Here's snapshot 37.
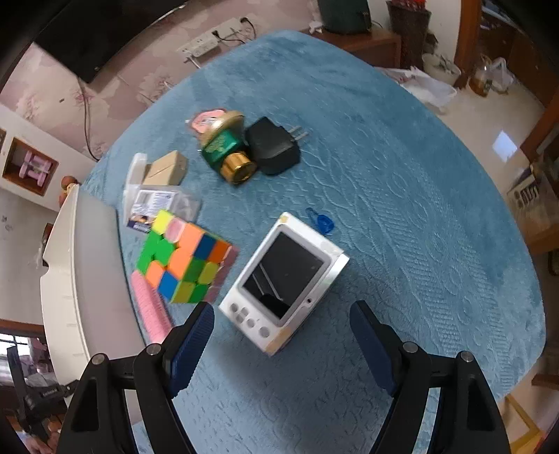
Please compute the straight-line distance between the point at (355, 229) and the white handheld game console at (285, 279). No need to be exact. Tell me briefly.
Close to 66 mm.
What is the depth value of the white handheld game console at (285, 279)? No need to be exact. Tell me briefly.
About 146 mm from the camera.
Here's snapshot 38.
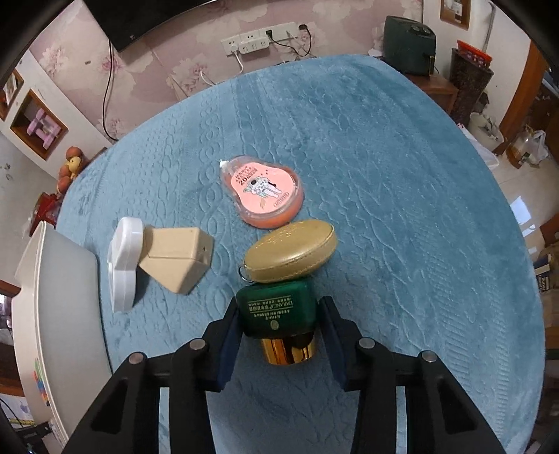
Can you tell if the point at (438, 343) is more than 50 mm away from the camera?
Yes
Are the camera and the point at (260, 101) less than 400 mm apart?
Yes
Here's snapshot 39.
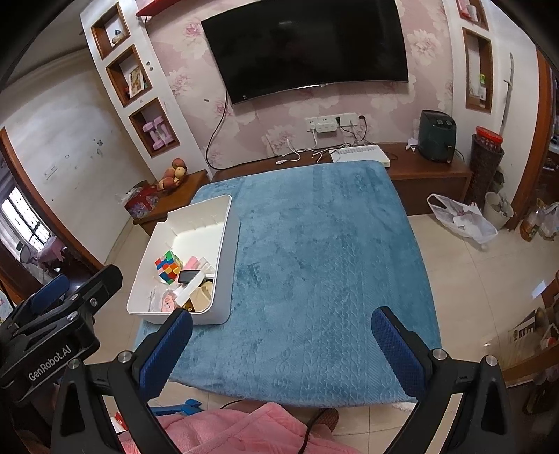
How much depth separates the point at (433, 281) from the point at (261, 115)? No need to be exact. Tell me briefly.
Looks like 210 mm.
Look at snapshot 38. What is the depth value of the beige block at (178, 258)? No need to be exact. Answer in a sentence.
Its depth is about 132 mm.
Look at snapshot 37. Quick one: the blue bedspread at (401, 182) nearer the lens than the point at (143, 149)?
Yes
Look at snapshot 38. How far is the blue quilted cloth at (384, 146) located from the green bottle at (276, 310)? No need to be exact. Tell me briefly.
About 158 mm.
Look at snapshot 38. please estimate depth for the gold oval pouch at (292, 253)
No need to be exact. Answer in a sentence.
The gold oval pouch at (292, 253) sits about 94 mm away.
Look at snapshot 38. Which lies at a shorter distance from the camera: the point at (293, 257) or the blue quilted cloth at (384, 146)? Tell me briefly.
Should be the point at (293, 257).
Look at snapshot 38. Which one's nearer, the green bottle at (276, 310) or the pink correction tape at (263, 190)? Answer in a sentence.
It's the green bottle.
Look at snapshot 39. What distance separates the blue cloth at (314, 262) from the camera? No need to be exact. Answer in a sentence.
The depth is 442 mm.
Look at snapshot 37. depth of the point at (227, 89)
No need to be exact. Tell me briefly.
Close to 249 mm.
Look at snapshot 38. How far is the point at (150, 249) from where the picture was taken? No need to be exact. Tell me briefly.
Maybe 137 mm.
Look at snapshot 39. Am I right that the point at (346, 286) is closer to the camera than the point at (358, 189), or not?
Yes
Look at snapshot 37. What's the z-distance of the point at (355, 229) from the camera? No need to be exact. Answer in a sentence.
Its depth is about 159 mm.
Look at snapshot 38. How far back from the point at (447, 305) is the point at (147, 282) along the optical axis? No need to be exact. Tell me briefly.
Something like 49 mm.
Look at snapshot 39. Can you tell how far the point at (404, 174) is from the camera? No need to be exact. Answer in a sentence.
Its depth is about 1006 mm.
